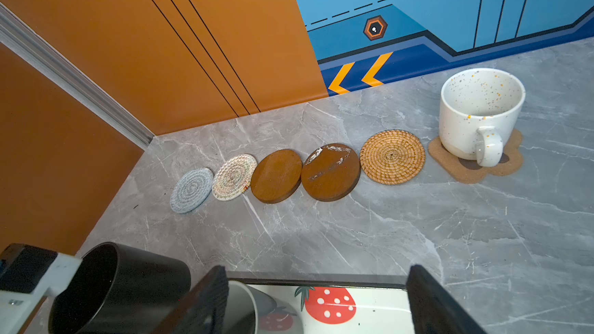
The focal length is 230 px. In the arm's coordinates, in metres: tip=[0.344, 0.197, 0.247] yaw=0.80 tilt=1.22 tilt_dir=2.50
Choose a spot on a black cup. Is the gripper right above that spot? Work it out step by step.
Black cup: pixel (117, 295)
Spot straight below the gripper: (387, 333)
Error right in the image: about -0.242 m
Error up in the image: about 0.025 m
Image right, in the arm's axes = (cos(yaw), sin(yaw)) = (cos(0.80), sin(0.80)) = (0.697, 0.717)
Image up, in the arm's axes = (-sin(yaw), cos(yaw)) = (-0.717, 0.697)
Move = error right * image right + error up * image up = -0.242 * (0.697, 0.717) + 0.025 * (-0.717, 0.697) = (-0.187, -0.156) m
Target = tip + move = (0.344, 0.197) + (-0.187, -0.156) = (0.157, 0.041) m
Distance to move = sqrt((-0.187)^2 + (-0.156)^2) = 0.244 m
Lined up (within 0.02 m)? 0.244 >= 0.02, so no
